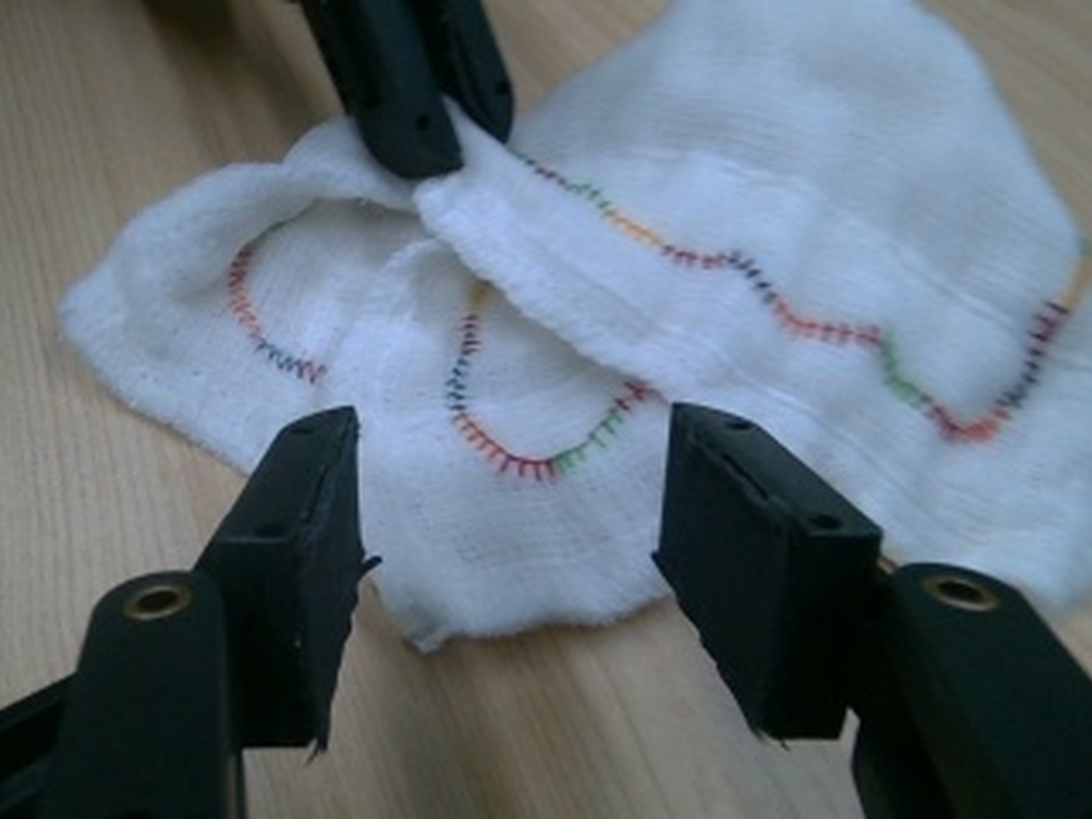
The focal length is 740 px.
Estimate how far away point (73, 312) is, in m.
0.145
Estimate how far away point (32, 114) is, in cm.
18.9
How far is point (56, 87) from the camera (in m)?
0.195
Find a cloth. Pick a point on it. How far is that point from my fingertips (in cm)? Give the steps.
Where the fingertips would meet: pixel (511, 452), depth ≈ 11.2 cm
Cloth: pixel (759, 233), depth ≈ 14.0 cm
Forward = object depth - fingertip depth = 14.0 - 11.2 = 2.8 cm
Right of the fingertips ≈ 4.9 cm
Down from the fingertips ≈ -4.0 cm
Straight-line distance = √(forward² + right² + down²) = √(2.8² + 4.9² + (-4.0)²) = 6.9 cm
